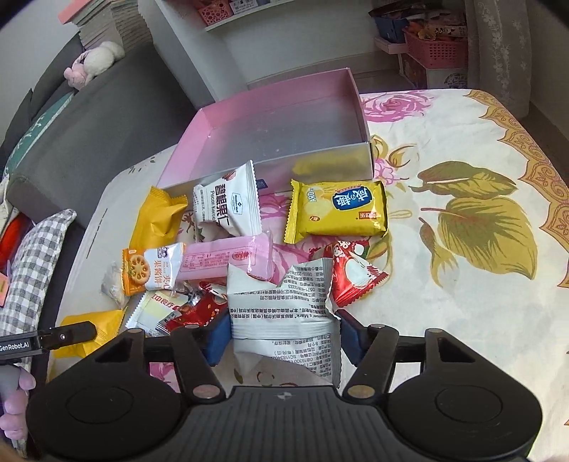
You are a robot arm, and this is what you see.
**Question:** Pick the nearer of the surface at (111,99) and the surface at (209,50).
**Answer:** the surface at (111,99)

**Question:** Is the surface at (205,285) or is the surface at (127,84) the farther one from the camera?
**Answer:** the surface at (127,84)

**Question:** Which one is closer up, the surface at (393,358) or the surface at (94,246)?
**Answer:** the surface at (393,358)

